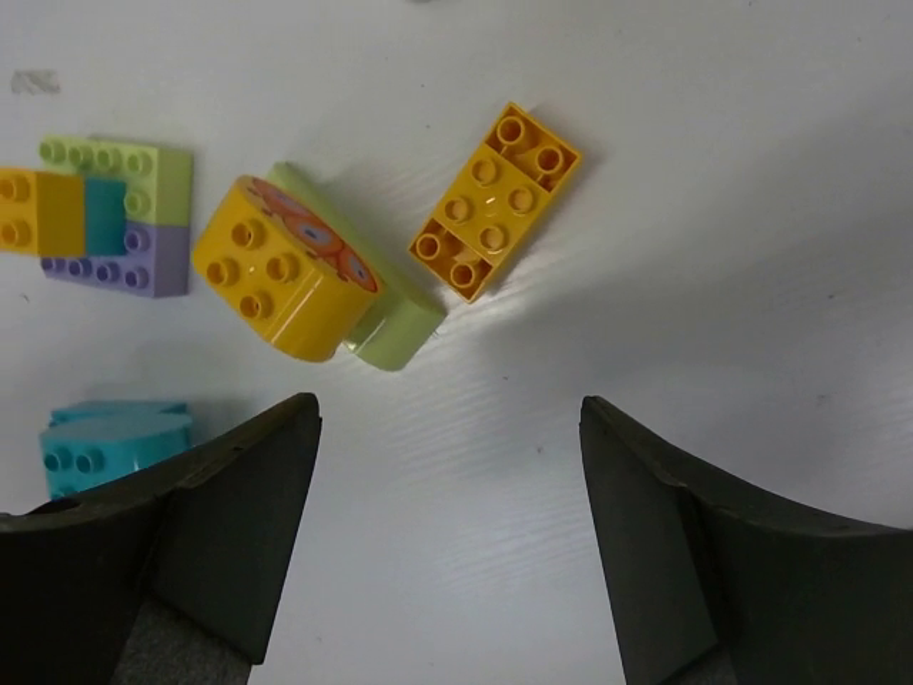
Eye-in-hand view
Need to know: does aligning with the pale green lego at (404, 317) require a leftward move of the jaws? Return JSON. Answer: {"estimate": true}
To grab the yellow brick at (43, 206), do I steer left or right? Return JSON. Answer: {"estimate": "left"}
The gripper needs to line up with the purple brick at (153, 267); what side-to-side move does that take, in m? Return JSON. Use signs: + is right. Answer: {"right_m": -0.130}
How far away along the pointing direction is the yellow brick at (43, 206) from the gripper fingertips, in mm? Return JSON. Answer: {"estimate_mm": 86}
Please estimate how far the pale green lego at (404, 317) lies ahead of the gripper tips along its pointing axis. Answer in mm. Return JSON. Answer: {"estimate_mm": 60}
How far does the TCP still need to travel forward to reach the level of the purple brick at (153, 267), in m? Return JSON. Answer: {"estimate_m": 0.094}
